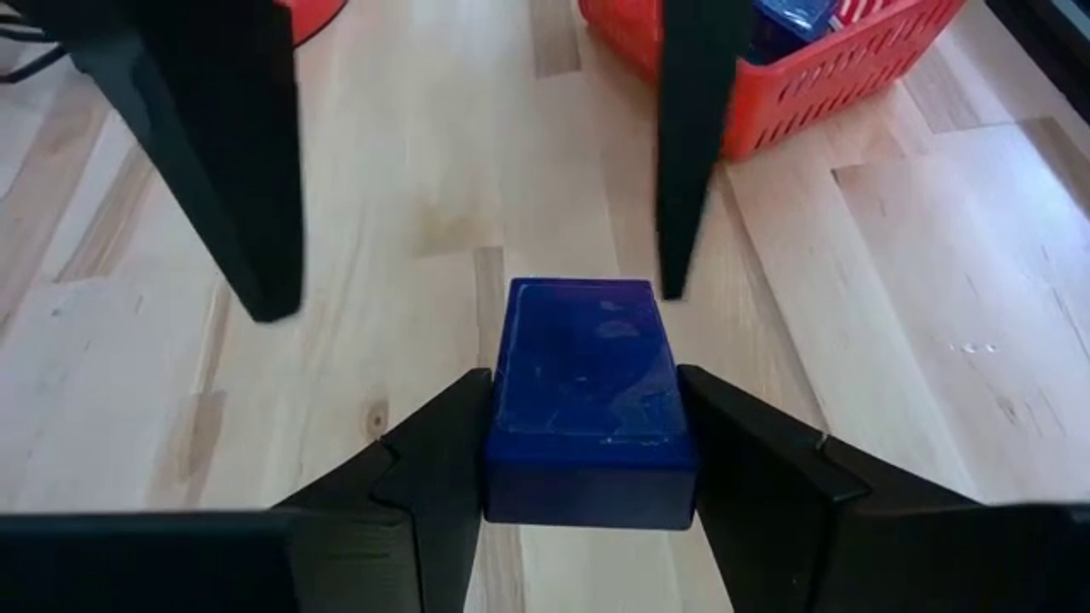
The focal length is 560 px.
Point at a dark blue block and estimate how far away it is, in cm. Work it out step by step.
Position in the image: (586, 383)
Endpoints: (493, 399), (682, 406)
Size in the image = sqrt((682 - 493)^2 + (406 - 399)^2) = 189 px
Real size: about 3.2 cm
Distance from the camera = focal length * real size / size in the image = 560 * 3.2 / 189 = 9.5 cm
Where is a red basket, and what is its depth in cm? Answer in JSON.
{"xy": [801, 68], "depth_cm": 18.2}
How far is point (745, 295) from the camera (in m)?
0.196
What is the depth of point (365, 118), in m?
0.275
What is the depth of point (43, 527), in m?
0.035
